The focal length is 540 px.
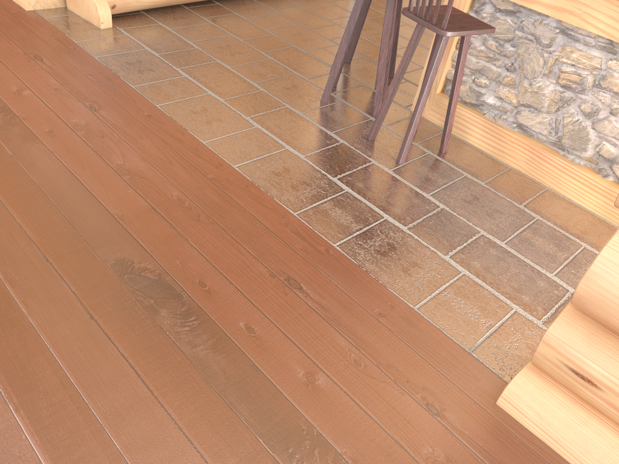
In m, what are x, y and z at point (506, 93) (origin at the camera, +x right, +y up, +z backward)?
(1.31, 0.92, -3.54)

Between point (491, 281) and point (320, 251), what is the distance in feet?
2.86

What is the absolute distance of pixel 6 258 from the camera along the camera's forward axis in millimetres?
2285

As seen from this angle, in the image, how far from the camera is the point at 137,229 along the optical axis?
2.55m

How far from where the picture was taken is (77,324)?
2082mm

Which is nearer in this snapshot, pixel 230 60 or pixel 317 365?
pixel 317 365

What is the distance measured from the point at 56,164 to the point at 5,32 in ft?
5.98

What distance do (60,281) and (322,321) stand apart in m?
1.11

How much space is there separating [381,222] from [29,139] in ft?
6.56

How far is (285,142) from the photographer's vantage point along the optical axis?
3.40m

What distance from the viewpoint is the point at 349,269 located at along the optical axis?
2.58 meters

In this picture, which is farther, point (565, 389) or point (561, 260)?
point (561, 260)

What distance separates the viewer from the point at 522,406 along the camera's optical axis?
206 cm

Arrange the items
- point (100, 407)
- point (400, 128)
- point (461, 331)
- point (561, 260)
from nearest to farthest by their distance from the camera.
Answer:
point (100, 407), point (461, 331), point (561, 260), point (400, 128)

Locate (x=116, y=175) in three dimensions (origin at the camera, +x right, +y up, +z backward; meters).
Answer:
(-1.02, 0.30, -2.85)

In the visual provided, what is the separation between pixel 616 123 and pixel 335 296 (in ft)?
6.74

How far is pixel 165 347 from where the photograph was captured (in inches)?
81.4

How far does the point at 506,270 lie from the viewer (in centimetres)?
277

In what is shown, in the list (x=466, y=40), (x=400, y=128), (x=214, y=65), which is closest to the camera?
(x=466, y=40)

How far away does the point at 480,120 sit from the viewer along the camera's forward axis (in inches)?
145

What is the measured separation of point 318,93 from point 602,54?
187cm

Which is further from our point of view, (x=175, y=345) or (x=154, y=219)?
(x=154, y=219)

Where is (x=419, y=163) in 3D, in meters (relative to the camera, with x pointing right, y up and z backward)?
(0.71, 0.44, -3.47)
